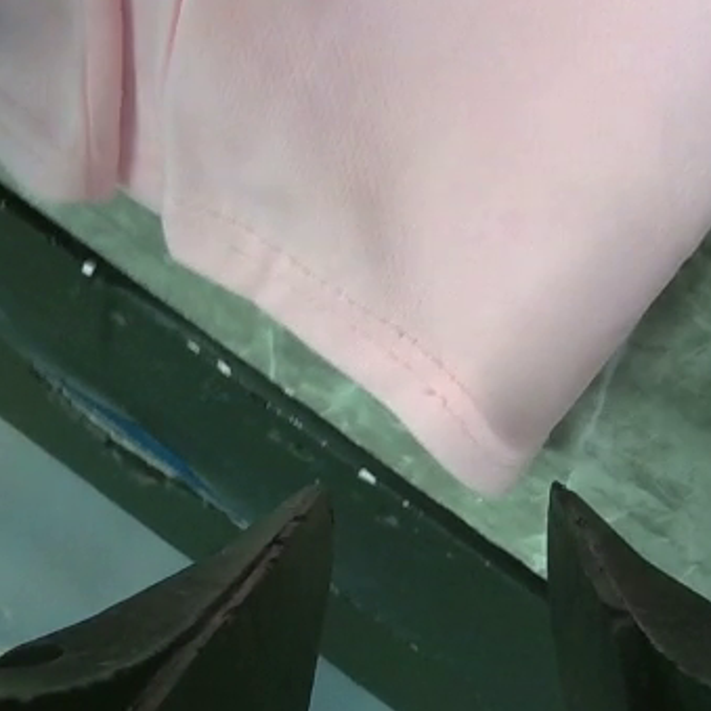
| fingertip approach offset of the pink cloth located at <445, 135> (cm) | 4.8 |
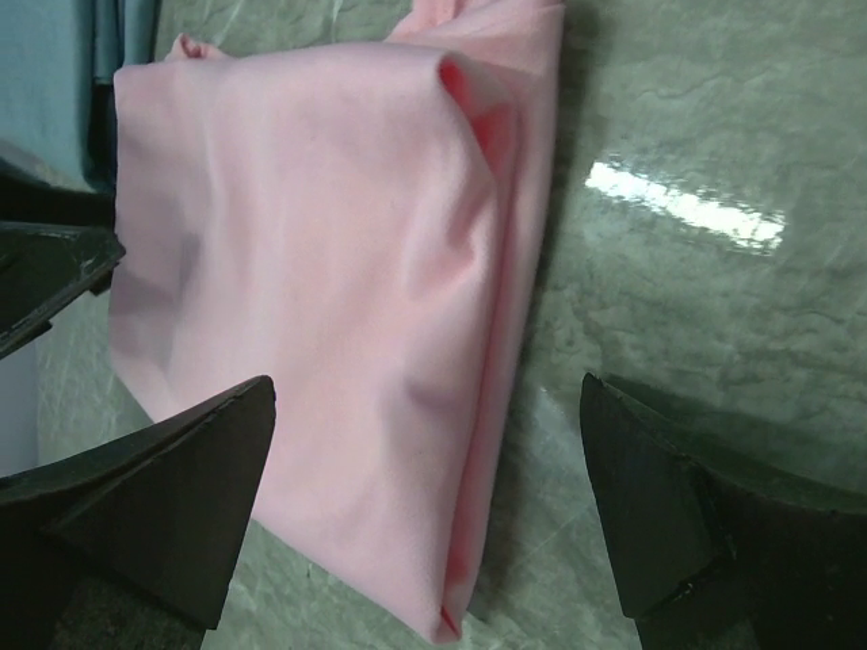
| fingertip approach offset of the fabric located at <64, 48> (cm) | 24.2 |
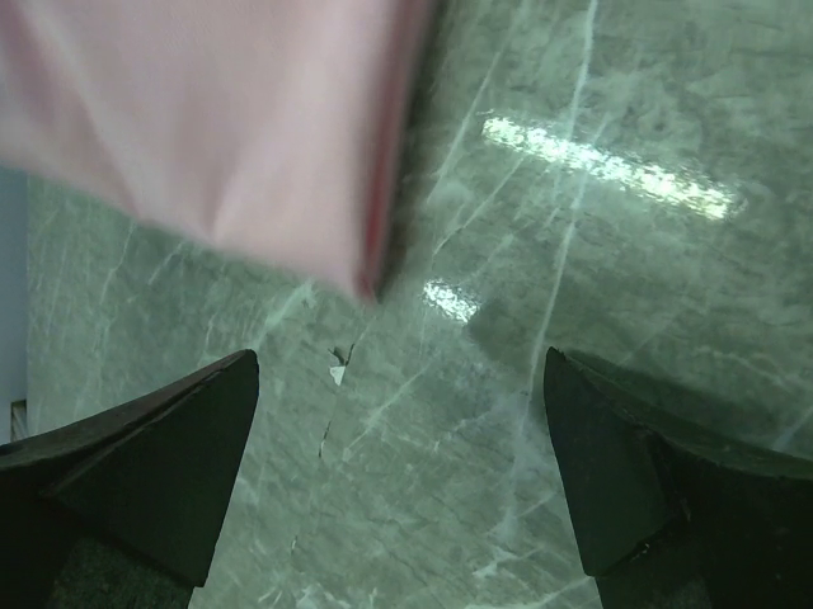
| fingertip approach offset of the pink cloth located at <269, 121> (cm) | 9.9 |
